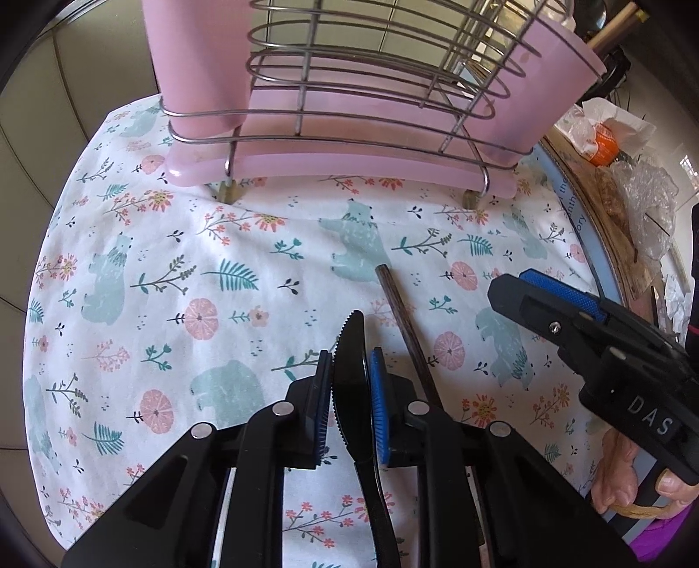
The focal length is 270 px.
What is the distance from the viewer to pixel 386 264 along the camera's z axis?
0.15 meters

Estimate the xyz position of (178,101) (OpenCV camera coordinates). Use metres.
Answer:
(-0.091, -0.098, 0.097)

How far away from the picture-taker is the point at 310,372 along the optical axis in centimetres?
12.8

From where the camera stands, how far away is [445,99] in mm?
199

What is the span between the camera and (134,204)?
138mm

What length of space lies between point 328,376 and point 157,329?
0.318ft

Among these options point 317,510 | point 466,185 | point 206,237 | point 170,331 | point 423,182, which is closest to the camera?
point 317,510

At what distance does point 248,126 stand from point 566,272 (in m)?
0.28

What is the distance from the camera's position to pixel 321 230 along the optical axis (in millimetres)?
158

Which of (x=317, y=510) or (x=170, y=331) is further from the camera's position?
(x=170, y=331)

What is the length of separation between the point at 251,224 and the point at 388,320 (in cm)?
9.6

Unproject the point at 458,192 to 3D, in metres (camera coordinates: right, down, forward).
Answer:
(0.091, -0.077, 0.204)

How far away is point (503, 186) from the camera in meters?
0.18

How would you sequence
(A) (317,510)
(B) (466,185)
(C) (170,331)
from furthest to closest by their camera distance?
(B) (466,185) → (C) (170,331) → (A) (317,510)

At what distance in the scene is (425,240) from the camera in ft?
0.57

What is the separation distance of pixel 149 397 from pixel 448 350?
0.551 feet

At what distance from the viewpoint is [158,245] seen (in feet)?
0.45

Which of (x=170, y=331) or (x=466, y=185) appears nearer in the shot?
(x=170, y=331)

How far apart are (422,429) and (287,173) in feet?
0.47

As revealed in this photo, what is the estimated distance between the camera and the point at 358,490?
104mm

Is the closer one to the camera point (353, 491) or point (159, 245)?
point (353, 491)

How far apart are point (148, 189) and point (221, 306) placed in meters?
0.11
